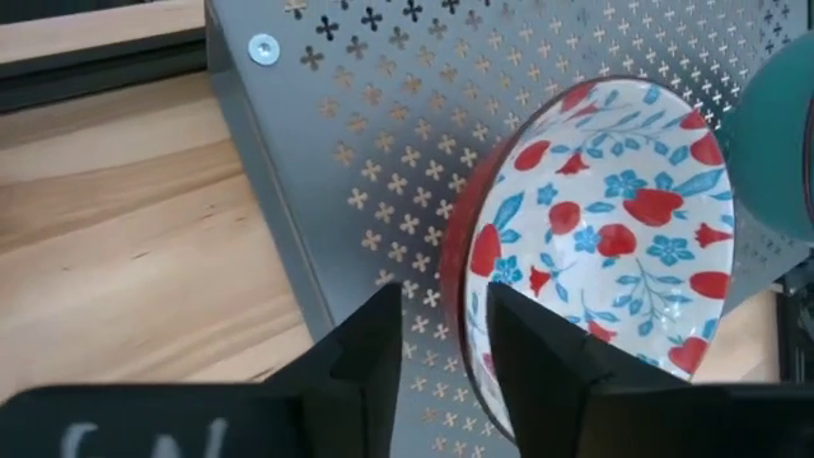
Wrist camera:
In the approach direction, what's the distance between the fingertips and the teal bowl @ [767, 129]? Report lengths in inches.
about 3.4 inches
The teal bowl @ [767, 129] — how much sideways and how much up or down to line up? Report lengths in inches.
5.7 inches to the right; 1.5 inches up
The red-flowered mini bowl @ [592, 220] right of the gripper?
yes
